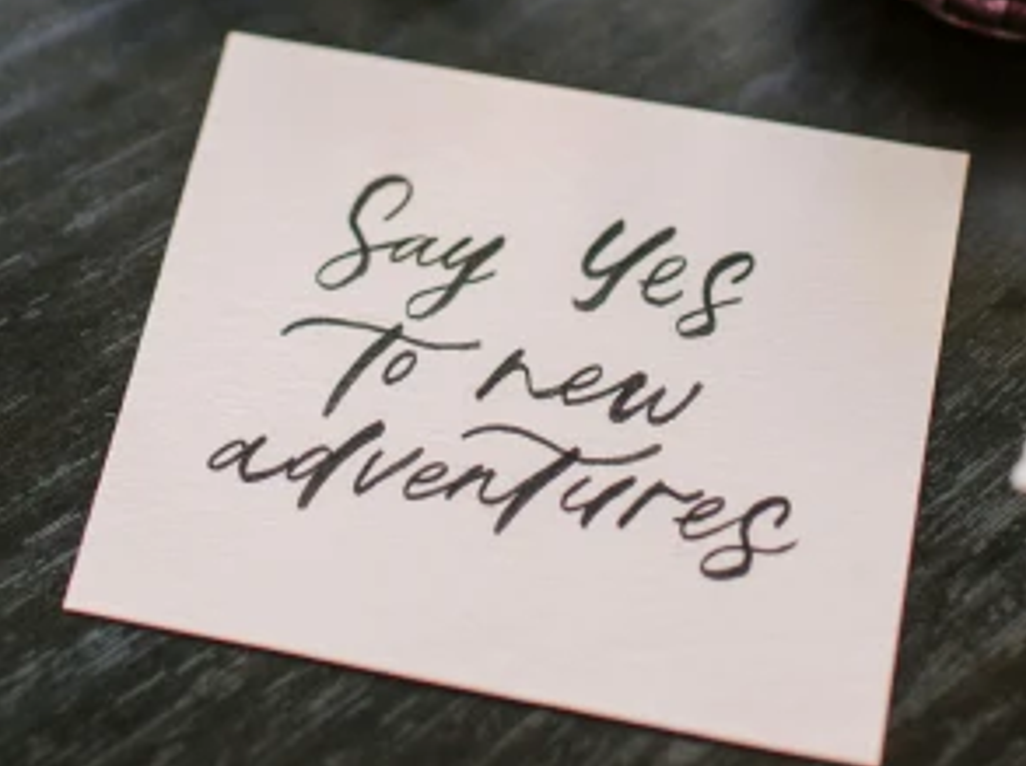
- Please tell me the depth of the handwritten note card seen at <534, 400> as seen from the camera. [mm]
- 414 mm
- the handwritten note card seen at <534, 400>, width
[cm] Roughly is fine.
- 10 cm
